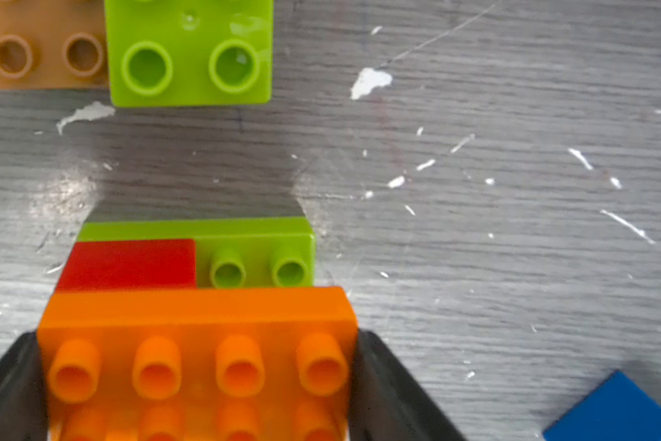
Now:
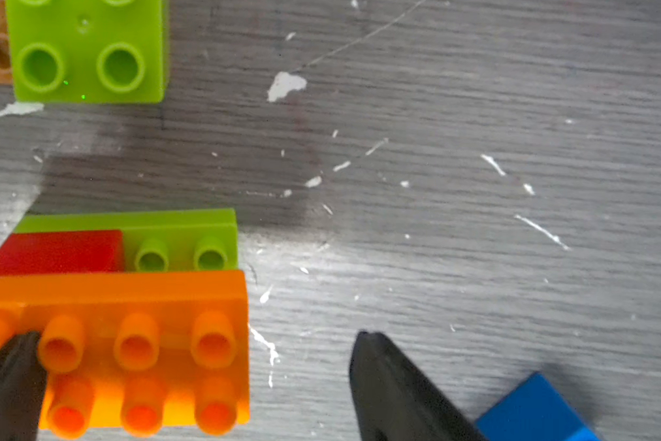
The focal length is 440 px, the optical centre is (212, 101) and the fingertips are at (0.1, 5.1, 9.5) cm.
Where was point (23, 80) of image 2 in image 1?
[126, 82]
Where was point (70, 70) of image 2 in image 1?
[177, 71]
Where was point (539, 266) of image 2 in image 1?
[623, 261]
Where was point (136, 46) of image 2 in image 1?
[251, 43]
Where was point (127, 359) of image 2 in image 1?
[230, 385]
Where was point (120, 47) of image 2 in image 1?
[234, 44]
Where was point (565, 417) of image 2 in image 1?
[657, 416]
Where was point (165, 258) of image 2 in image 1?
[243, 269]
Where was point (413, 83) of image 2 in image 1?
[501, 77]
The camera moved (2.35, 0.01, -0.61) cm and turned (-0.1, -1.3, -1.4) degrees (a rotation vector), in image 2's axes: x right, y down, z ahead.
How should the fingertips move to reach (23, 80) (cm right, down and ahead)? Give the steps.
Same point in image 1: (126, 82)
Lens distortion: small
Corrected for the turn = (126, 82) rotated by (0.1, 1.3, 1.4) degrees = (137, 79)
Disparity in x = 137 - 23 = 114 px
Pixels from centre = 137 - 212 = -75 px
Depth = (focal length * move right - pixels from centre * move ahead) / disparity = (440 * 2.35 - (-75) * (-0.61)) / 114 = (1034 - 45.75) / 114 = 988.25 / 114 = 8.7 cm
Right of the camera = (x - centre x) * depth / focal length = (23 - 212) * 8.7 / 440 = -3.7 cm
Down from the camera = (y - centre y) * depth / focal length = (80 - 101) * 8.7 / 440 = -0.4 cm
From the fingertips = (right, down, depth) - fingertips = (-3.7, -0.4, 8.7) - (0.1, 5.1, 9.5) = (-3.8, -5.5, -0.8) cm
Would closing now pinch that exact spot? no
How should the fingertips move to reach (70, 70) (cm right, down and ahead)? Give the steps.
Same point in image 1: (177, 71)
Lens distortion: small
Corrected for the turn = (177, 71) rotated by (0.1, 1.3, 1.4) degrees = (188, 70)
Disparity in x = 188 - 70 = 118 px
Pixels from centre = 188 - 212 = -24 px
Depth = (focal length * move right - pixels from centre * move ahead) / disparity = (440 * 2.35 - (-24) * (-0.61)) / 118 = (1034 - 14.64) / 118 = 1019.36 / 118 = 8.6 cm
Right of the camera = (x - centre x) * depth / focal length = (70 - 212) * 8.6 / 440 = -2.8 cm
Down from the camera = (y - centre y) * depth / focal length = (70 - 101) * 8.6 / 440 = -0.6 cm
From the fingertips = (right, down, depth) - fingertips = (-2.8, -0.6, 8.6) - (0.1, 5.1, 9.5) = (-2.9, -5.7, -0.9) cm
Would closing now pinch that exact spot? no
